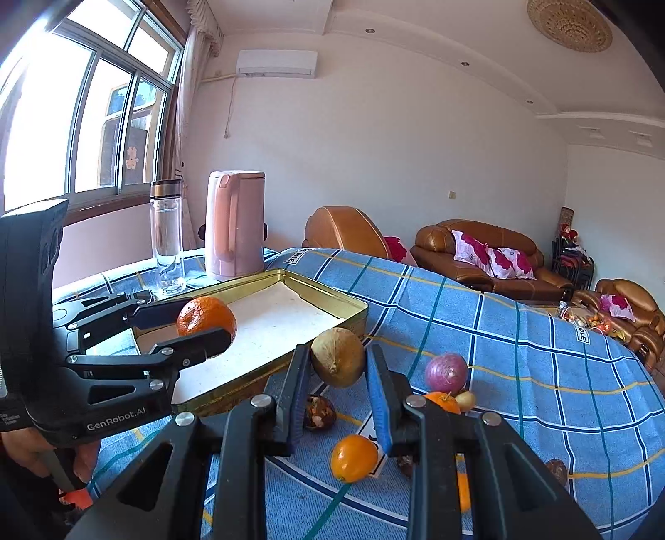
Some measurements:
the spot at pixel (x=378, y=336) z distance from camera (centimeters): 37.0
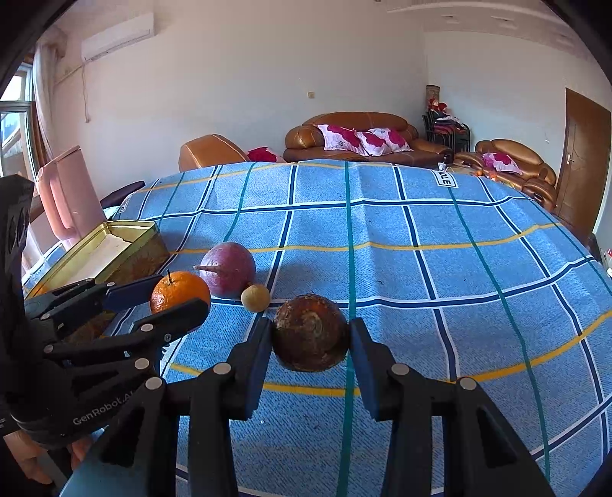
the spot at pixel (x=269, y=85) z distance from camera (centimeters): 200.4
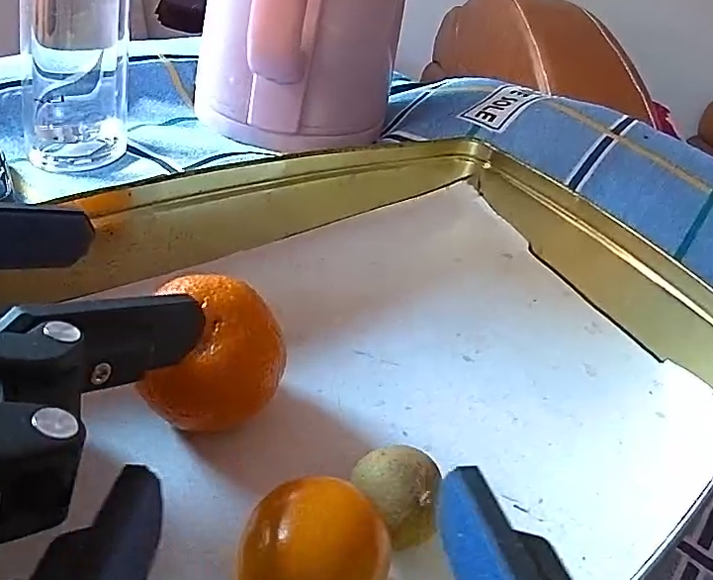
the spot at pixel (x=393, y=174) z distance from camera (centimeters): 28.7
